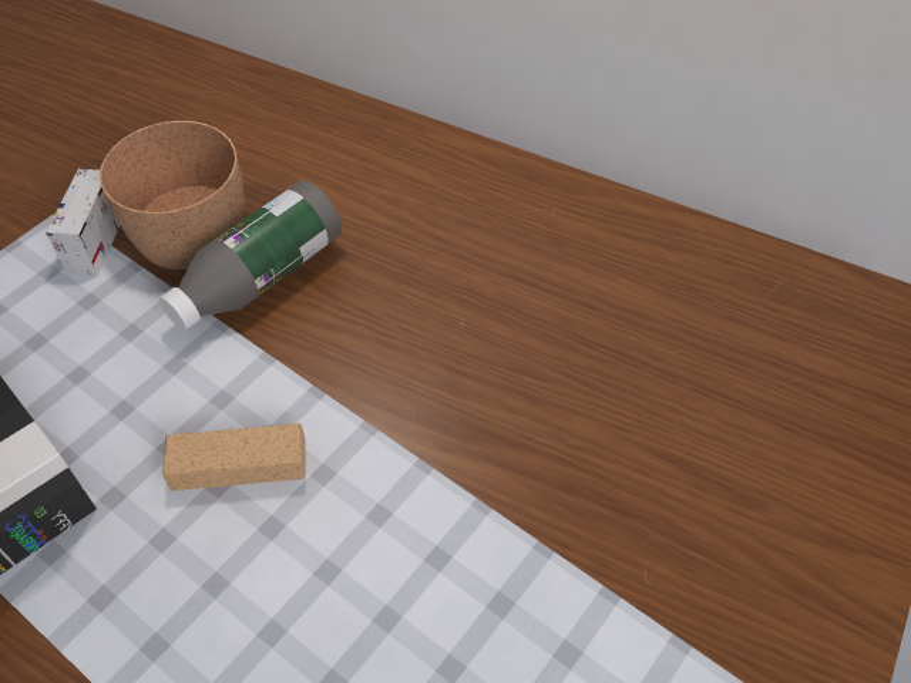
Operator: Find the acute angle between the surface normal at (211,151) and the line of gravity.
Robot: Roughly 87 deg
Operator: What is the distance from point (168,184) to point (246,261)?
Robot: Roughly 14.8 centimeters
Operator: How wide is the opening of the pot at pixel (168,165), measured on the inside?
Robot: Roughly 10.0 centimeters
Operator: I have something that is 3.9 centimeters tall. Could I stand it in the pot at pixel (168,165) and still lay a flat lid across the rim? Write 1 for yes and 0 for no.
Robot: 1
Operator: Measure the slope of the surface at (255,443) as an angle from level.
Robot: Roughly 0 deg
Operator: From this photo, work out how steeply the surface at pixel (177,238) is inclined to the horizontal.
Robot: Roughly 86 deg
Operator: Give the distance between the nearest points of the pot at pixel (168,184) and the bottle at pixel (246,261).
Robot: Roughly 0.6 centimeters
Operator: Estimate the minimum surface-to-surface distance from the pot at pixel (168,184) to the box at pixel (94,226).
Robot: Roughly 0.9 centimeters
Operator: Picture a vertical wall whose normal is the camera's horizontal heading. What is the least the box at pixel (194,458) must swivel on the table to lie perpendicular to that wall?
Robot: Roughly 85 deg
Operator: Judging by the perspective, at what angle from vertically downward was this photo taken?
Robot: Roughly 37 deg
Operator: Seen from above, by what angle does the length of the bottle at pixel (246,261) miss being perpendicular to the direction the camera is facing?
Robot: Roughly 47 deg
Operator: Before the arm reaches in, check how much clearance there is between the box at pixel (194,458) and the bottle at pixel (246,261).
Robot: Roughly 8.9 centimeters
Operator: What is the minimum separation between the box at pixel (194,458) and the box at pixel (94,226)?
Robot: Roughly 18.4 centimeters
